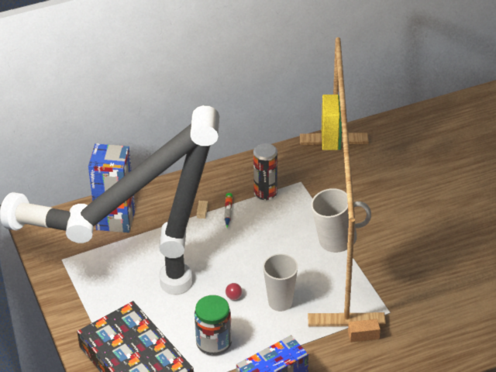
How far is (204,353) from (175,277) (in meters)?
0.19

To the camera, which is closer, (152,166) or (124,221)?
(152,166)

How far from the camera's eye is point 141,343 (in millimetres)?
2883

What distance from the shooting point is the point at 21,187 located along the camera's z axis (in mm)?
3385

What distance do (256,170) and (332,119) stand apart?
0.24m

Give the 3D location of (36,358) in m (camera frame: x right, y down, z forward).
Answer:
(-0.562, 0.457, 3.810)

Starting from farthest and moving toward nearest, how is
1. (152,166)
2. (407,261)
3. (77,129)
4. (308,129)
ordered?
(308,129), (77,129), (407,261), (152,166)

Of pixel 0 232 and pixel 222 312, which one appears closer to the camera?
pixel 222 312

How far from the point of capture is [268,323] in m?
2.98

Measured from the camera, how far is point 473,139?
11.095ft

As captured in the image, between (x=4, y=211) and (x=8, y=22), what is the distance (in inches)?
17.43

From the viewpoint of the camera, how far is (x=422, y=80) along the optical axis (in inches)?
144.57

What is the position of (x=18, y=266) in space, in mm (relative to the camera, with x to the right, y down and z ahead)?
(-567, 198, 3555)

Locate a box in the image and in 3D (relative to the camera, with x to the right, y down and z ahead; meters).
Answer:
(105, 175), at (-0.303, -0.022, 3.060)

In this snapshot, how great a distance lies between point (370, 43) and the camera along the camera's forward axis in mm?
3510

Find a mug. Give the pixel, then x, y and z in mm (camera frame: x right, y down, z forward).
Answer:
(335, 218), at (171, 64, 2813)

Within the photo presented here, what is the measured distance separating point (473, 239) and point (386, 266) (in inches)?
8.39

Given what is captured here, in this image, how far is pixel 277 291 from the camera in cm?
295.5

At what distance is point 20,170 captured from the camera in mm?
3347
